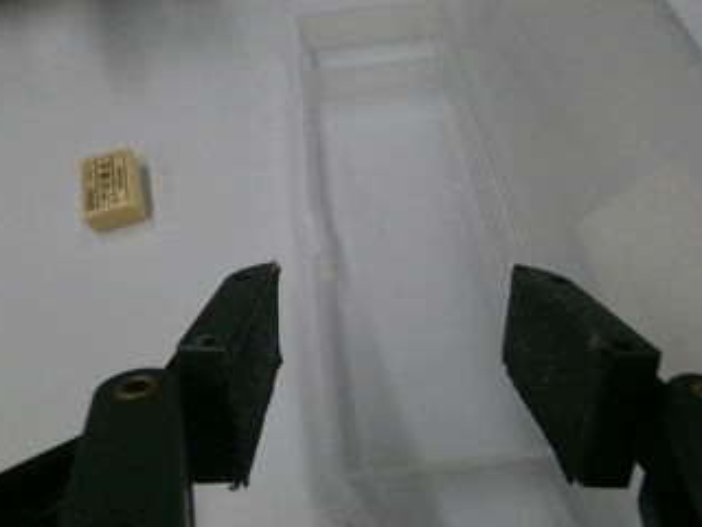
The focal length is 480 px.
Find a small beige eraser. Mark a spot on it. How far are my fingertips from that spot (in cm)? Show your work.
Where the fingertips would meet: pixel (383, 291), depth ~ 11.2 cm
Small beige eraser: pixel (112, 187), depth ~ 19.9 cm
Ahead = object depth - fingertip depth = 19.9 - 11.2 = 8.7 cm
Right of the fingertips ~ -10.6 cm
Down from the fingertips ~ -3.8 cm
Total distance = sqrt(ahead**2 + right**2 + down**2) = sqrt(8.7**2 + (-10.6)**2 + (-3.8)**2) = 14.2 cm
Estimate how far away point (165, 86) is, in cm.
24.6
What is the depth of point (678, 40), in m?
0.240
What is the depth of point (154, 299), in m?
0.187
